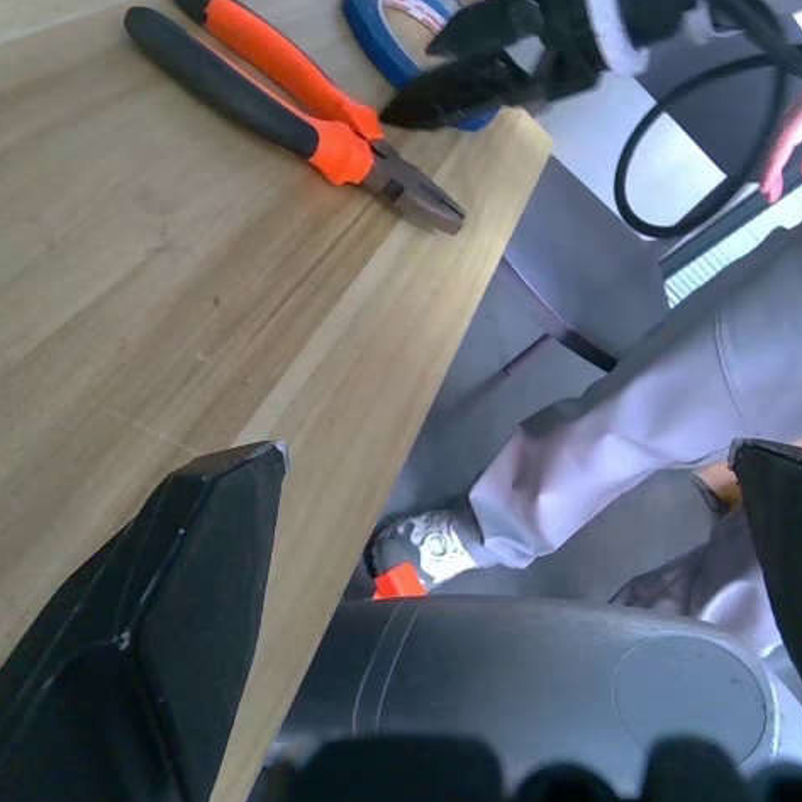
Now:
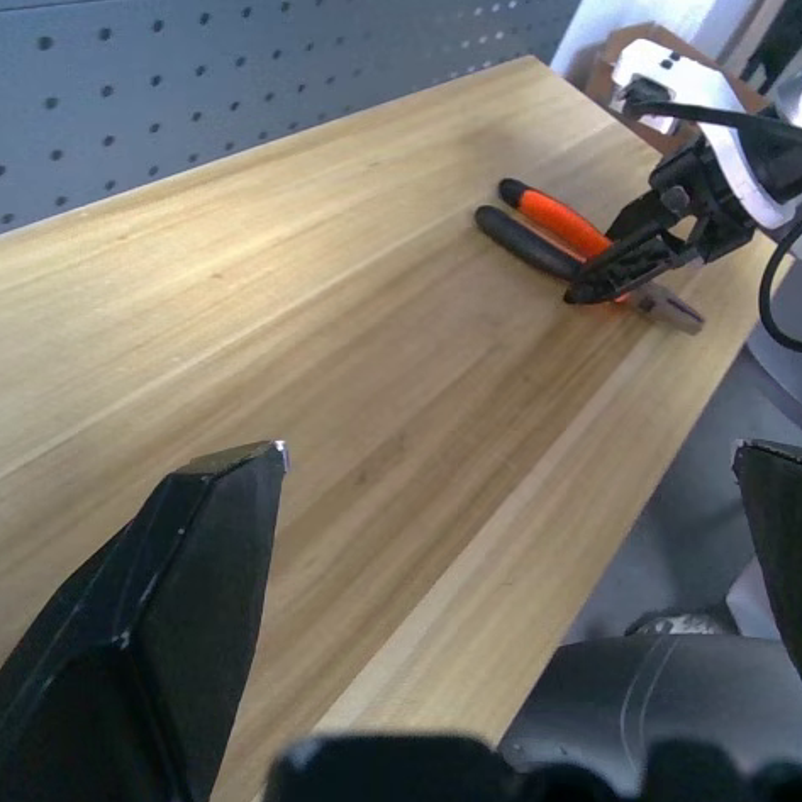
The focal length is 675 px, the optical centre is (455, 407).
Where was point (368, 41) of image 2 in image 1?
out of view
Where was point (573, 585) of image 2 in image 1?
[296, 630]
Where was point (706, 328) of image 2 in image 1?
[466, 224]
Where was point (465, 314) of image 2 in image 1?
[107, 191]
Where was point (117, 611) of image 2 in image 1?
on the gripper
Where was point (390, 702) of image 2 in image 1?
out of view
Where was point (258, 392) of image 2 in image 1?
out of view
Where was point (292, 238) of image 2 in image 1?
out of view
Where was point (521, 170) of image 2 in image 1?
out of view
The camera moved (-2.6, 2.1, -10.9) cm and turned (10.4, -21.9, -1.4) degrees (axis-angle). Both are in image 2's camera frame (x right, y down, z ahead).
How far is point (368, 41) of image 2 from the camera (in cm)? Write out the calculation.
Match in image 1: out of view, so can't triangulate
Depth ≈ 40.7 cm
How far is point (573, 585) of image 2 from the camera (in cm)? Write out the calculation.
Match in image 1: (296, 630)
Lens distortion: small
Without the rotation = (296, 630) rotated by (-10.4, 21.9, 1.4) degrees = (549, 771)
Parallax in y = 771 − 585 = 186 px
Pixels from centre = 771 − 407 = 364 px
Depth = (focal length × move down − pixels from centre × move ahead) ÷ parallax = (675 × 2.1 − 364 × (-10.9)) ÷ 186 = (1417.5 − (-3967.6)) ÷ 186 = 5385.1 ÷ 186 = 29.0 cm
